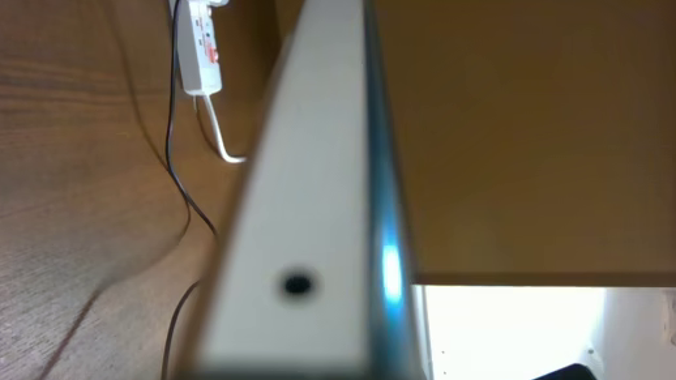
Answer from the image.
Q1. I'd like to know how much farther point (x=662, y=368) is than point (x=157, y=75) from where the camera is. Answer in meters. Just the number.
A1. 1.983

Q2. Of point (x=94, y=362) and point (x=655, y=9), which lies nearer to the camera?
A2. point (x=94, y=362)

Q3. please estimate depth for point (x=132, y=302)
Answer in meters. Just the number.
A3. 0.398

Q4. What's the z-distance of point (x=255, y=62) from the camera (meters)? Just the number.
A4. 0.744

Q5. Distance from point (x=94, y=362) to point (x=255, y=62) (meters)? Just the number.
A5. 0.541

Q6. 0.8 metres — is point (x=38, y=242) closer than that to the camera?
A6. yes

